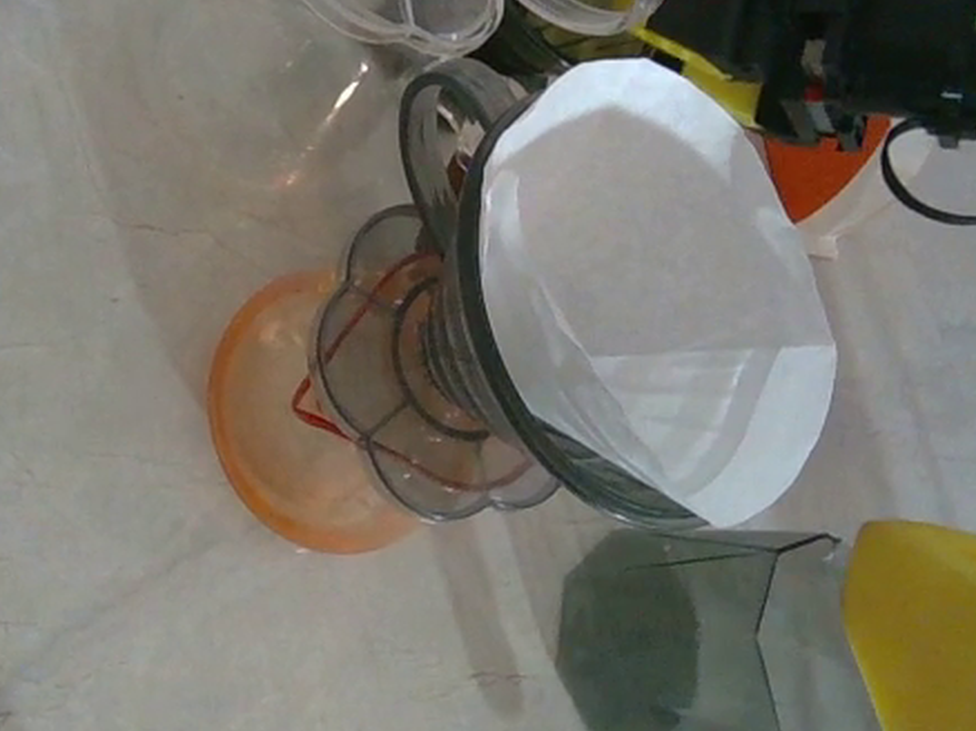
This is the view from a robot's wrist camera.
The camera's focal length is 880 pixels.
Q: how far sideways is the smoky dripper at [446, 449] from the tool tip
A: 13 mm to the right.
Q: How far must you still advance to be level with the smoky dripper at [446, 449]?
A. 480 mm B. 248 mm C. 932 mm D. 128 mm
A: D.
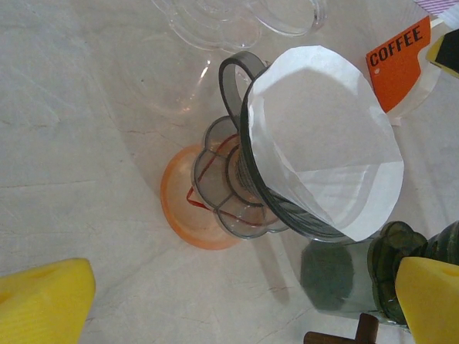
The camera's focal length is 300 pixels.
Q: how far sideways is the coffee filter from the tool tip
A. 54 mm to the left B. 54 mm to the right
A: B.
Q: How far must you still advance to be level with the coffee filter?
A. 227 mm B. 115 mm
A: B.
